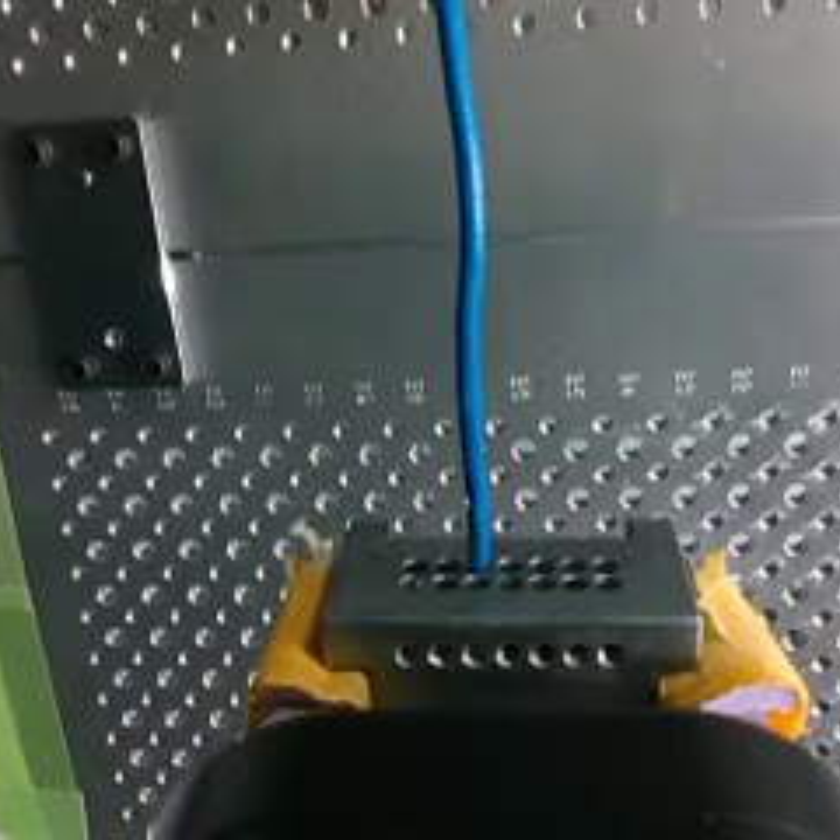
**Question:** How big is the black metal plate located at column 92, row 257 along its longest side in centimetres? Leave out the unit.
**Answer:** 9.6

